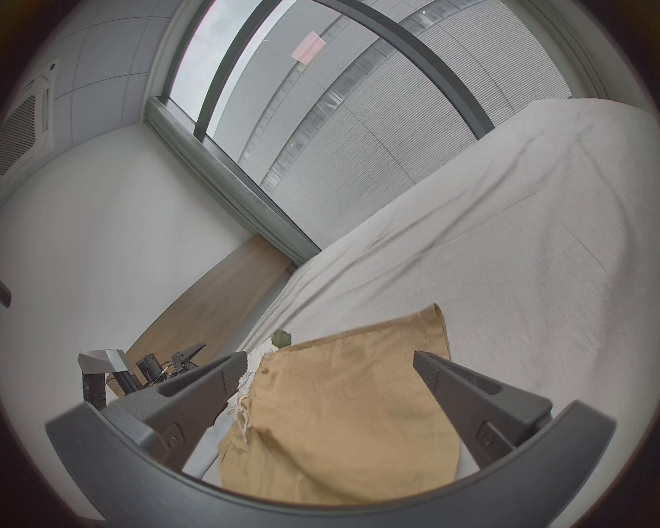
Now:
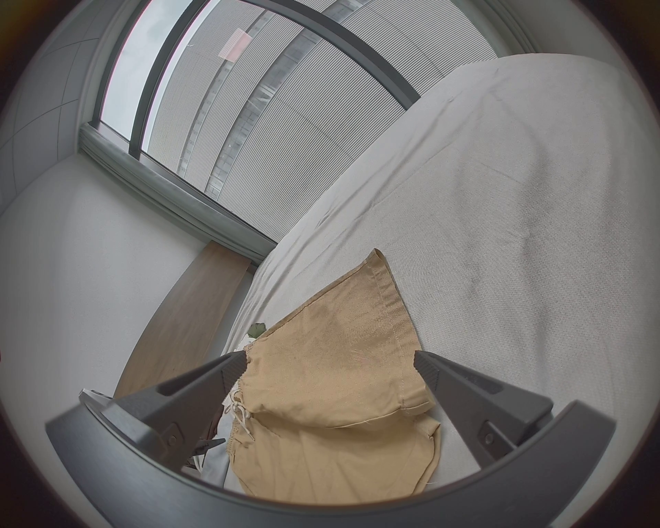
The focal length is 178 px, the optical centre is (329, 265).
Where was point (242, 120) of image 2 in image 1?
[307, 122]
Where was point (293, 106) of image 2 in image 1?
[361, 116]
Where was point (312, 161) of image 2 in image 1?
[372, 175]
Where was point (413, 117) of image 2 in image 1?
[488, 150]
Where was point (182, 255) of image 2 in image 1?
[226, 242]
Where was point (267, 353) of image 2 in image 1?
[286, 371]
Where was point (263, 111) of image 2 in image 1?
[328, 117]
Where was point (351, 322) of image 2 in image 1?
[389, 381]
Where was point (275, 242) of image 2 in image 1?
[319, 249]
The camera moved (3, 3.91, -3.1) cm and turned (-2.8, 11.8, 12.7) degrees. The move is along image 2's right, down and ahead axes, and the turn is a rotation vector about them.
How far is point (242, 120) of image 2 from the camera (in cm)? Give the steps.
Same point in image 1: (307, 122)
Lens distortion: too large to triangulate
Estimated depth ≈ 84.6 cm
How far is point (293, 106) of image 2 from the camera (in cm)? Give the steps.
Same point in image 1: (361, 116)
Lens distortion: too large to triangulate
Estimated depth ≈ 80.3 cm
